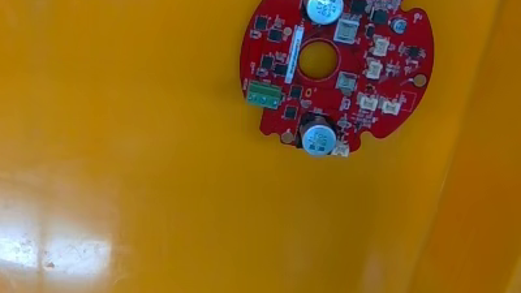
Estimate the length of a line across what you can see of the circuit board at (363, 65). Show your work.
Real size ≈ 9.1 cm
Edge pixels: (242, 43), (429, 77)
Size in pixels = √((429 − 242)² + (77 − 43)²) = 190 px
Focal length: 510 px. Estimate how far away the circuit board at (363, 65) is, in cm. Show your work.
Distance = focal length × real size / size in pixels = 510 × 9.1 / 190 = 24.4 cm
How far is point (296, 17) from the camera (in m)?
0.240
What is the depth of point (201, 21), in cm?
24.5
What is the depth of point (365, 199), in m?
0.285
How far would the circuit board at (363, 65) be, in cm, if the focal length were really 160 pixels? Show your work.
Distance = focal length × real size / size in pixels = 160 × 9.1 / 190 = 7.7 cm
